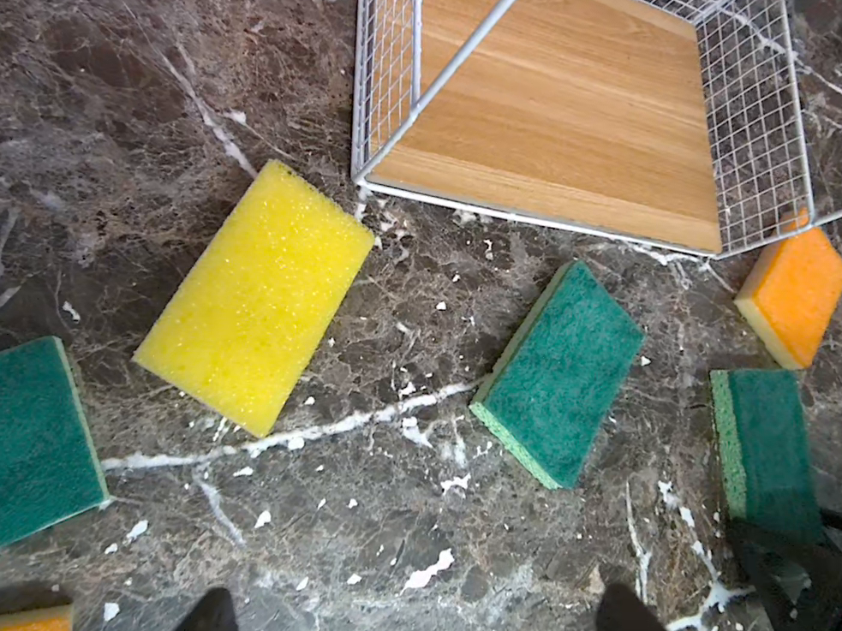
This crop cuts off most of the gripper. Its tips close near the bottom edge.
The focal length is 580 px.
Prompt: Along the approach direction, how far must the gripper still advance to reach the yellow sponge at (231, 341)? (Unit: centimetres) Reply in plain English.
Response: To be level with the yellow sponge at (231, 341), the gripper must still advance 17.2 centimetres.

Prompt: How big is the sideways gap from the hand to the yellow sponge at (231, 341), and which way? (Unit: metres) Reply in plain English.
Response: The lateral shift required before the jaws line up with the yellow sponge at (231, 341) is 0.081 metres left.

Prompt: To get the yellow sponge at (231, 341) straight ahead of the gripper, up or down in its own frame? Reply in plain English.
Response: To aim directly at the yellow sponge at (231, 341), the end effector must shift, in its own frame, down.

